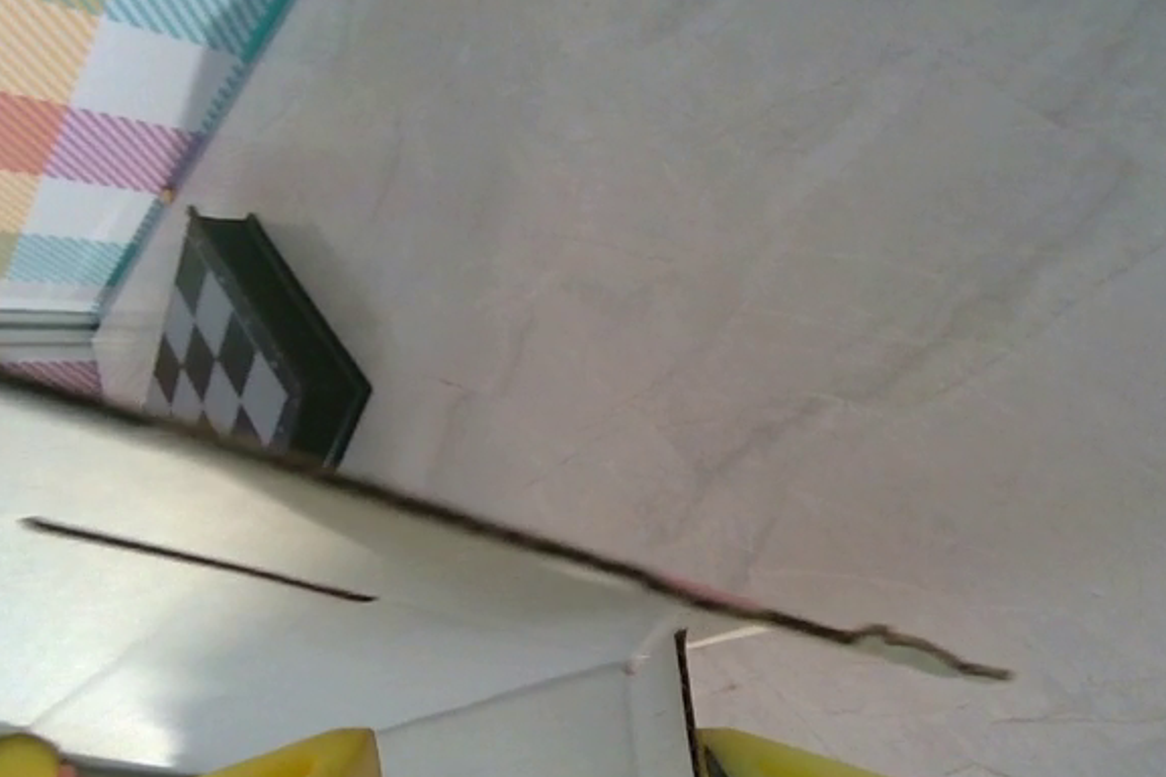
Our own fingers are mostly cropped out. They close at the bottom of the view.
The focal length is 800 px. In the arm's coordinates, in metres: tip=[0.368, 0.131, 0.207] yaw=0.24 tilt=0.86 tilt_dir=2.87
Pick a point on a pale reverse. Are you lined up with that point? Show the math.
Pale reverse: pixel (288, 587)
Spot straight below the gripper: (1011, 549)
Offset right in the picture ≈ -0.026 m
Offset up in the picture ≈ 0.020 m (measured parallel to the ground, though from here the point appears below the landing spot)
Picture right, in the arm's axes = (cos(yaw), sin(yaw)) = (cos(0.24), sin(0.24)) = (0.971, 0.238)
Picture up, in the arm's axes = (-sin(yaw), cos(yaw)) = (-0.238, 0.971)
Move = offset right × picture right + offset up × picture up = -0.026 × (0.971, 0.238) + 0.020 × (-0.238, 0.971) = (-0.030, 0.013) m
Goal = tip + move = (0.368, 0.131) + (-0.030, 0.013) = (0.338, 0.144) m
Distance to move = √((-0.030)² + 0.013²) = 0.033 m
Lined up (within 0.02 m)? 0.033 ≥ 0.02, so no
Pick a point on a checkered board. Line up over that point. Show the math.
Checkered board: pixel (254, 347)
Spot straight below the gripper: (1011, 549)
Offset right in the picture ≈ -0.379 m
Offset up in the picture ≈ 0.079 m
Picture right, in the arm's axes = (cos(yaw), sin(yaw)) = (cos(0.24), sin(0.24)) = (0.971, 0.238)
Picture up, in the arm's axes = (-sin(yaw), cos(yaw)) = (-0.238, 0.971)
Move = offset right × picture right + offset up × picture up = -0.379 × (0.971, 0.238) + 0.079 × (-0.238, 0.971) = (-0.387, -0.013) m
Goal = tip + move = (0.368, 0.131) + (-0.387, -0.013) = (-0.019, 0.118) m
Distance to move = √((-0.387)² + (-0.013)²) = 0.387 m
Lined up already (within 0.02 m)? 0.387 ≥ 0.02, so no
